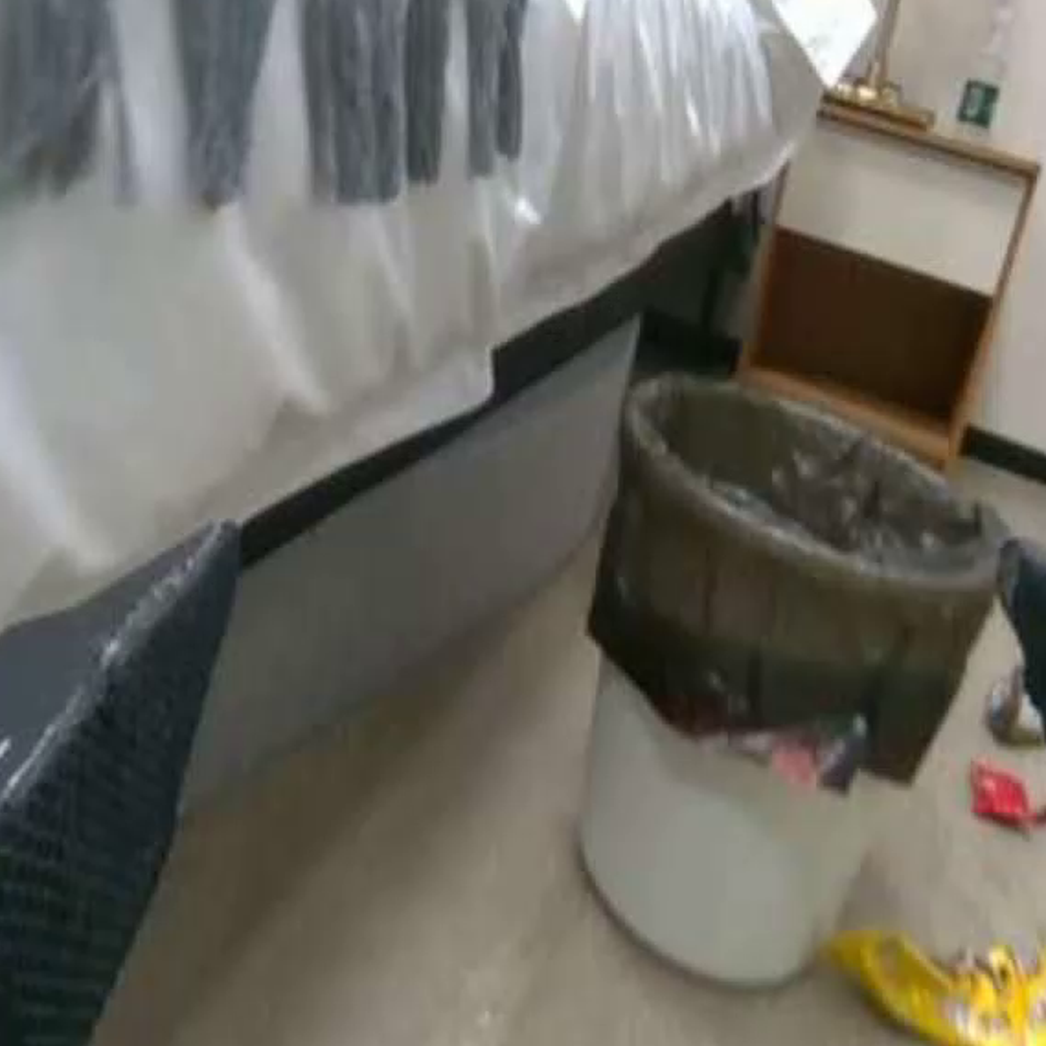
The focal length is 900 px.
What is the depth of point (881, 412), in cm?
159.1
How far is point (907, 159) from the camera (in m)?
1.384
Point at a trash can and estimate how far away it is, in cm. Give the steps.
Position in the image: (793, 594)
Opposite edges: (603, 660), (942, 718)
Size in pixels = sqrt((942 - 603)^2 + (718 - 660)^2) = 344 px
Physical size ≈ 20.6 cm
Distance from the camera = focal length * physical size / size in pixels = 900 * 20.6 / 344 = 53.9 cm
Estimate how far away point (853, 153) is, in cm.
141.2
